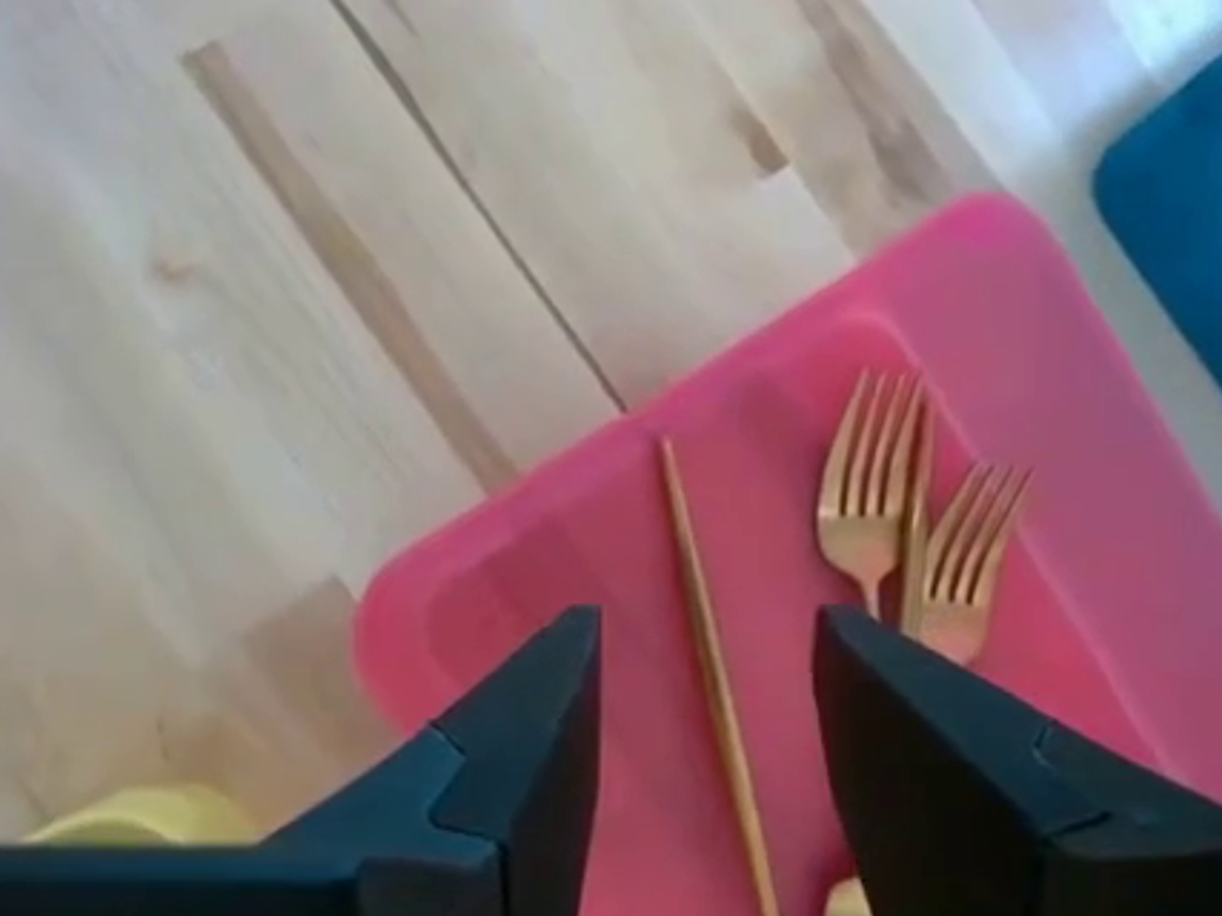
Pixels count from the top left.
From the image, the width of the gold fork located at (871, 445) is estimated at 0.025m.
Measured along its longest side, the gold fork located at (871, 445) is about 0.061m.
